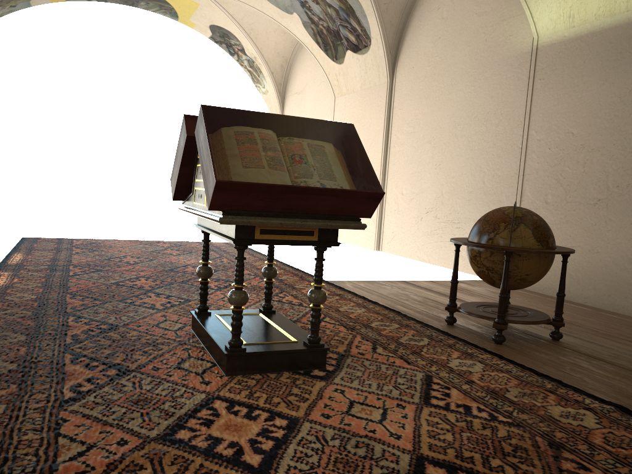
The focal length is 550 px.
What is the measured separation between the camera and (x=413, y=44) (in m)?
12.7

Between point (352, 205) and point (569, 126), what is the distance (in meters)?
5.98

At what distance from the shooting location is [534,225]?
5569 millimetres

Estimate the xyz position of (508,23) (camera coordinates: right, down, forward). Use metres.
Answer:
(3.47, -4.04, 9.84)

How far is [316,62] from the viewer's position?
58.5 feet

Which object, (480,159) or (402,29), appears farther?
(402,29)

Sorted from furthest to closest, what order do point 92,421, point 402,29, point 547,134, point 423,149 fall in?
point 402,29
point 423,149
point 547,134
point 92,421

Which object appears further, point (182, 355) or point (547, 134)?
point (547, 134)

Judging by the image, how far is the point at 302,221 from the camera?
3.89m

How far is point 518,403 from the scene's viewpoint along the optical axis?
383cm

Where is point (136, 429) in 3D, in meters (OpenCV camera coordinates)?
(-0.99, 1.01, 3.02)

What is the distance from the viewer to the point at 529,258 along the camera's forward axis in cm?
551

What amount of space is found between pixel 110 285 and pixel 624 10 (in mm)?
7935

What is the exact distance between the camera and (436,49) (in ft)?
38.8

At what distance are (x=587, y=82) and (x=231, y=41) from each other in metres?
14.5

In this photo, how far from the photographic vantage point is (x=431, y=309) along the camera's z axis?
700cm

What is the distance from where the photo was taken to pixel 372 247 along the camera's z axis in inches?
552

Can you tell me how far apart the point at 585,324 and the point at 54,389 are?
592cm

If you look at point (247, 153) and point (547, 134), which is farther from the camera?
point (547, 134)

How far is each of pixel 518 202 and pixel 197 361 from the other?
6979mm

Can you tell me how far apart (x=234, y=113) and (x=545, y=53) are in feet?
22.7

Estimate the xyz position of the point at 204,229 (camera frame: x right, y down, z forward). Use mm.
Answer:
(-960, -156, 4717)

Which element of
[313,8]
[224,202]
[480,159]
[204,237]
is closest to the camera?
[224,202]
